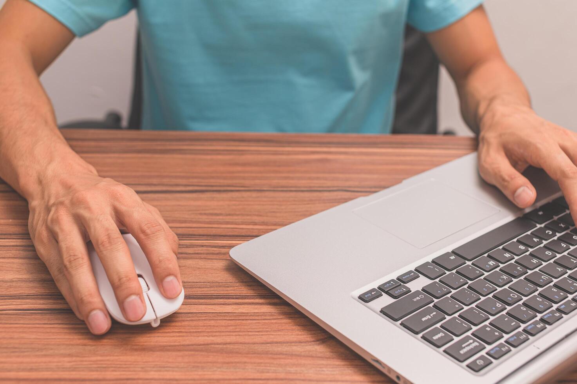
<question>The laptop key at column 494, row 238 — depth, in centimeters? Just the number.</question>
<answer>76.6</answer>
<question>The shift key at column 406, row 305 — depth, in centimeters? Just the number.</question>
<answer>66.8</answer>
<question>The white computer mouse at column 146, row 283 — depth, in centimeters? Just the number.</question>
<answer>68.6</answer>
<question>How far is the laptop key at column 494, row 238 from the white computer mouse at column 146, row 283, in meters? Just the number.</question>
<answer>0.330</answer>
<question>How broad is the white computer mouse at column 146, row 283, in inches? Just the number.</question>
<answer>2.0</answer>
